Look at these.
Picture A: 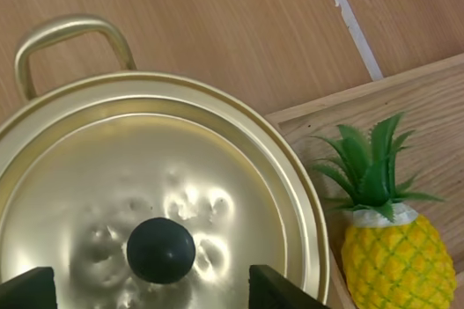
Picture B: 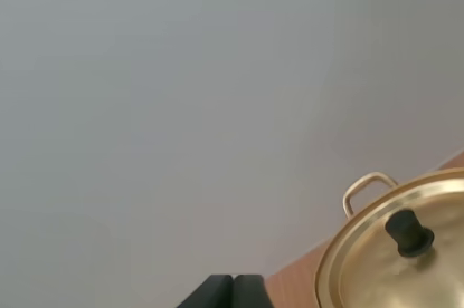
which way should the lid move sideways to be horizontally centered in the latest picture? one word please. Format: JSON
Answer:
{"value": "left"}
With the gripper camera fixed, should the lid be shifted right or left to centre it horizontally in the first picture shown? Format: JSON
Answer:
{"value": "right"}
